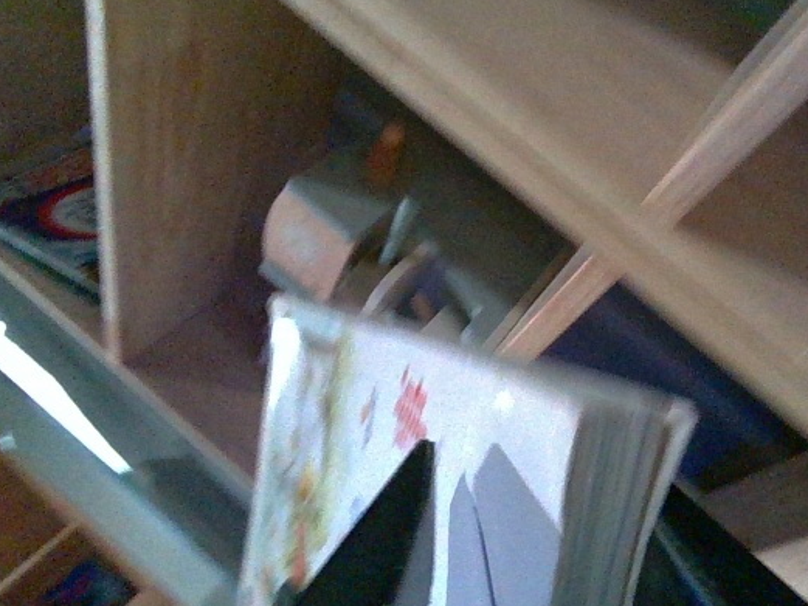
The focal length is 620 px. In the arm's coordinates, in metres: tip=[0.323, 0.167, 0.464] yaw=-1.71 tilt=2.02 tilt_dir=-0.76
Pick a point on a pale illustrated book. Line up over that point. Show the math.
Pale illustrated book: pixel (359, 442)
Going straight down, the gripper lands at: (514, 463)
Error right in the picture ≈ -0.019 m
Error up in the picture ≈ 0.065 m
Picture right, in the arm's axes = (cos(yaw), sin(yaw)) = (cos(-1.71), sin(-1.71)) = (-0.139, -0.990)
Picture up, in the arm's axes = (-sin(yaw), cos(yaw)) = (0.990, -0.139)
Move = error right × picture right + error up × picture up = -0.019 × (-0.139, -0.990) + 0.065 × (0.990, -0.139) = (0.067, 0.010) m
New position = tip + move = (0.323, 0.167) + (0.067, 0.010) = (0.390, 0.177) m
Distance to move = √(0.067² + 0.010²) = 0.068 m
Lined up already (within 0.02 m)? 0.068 ≥ 0.02, so no
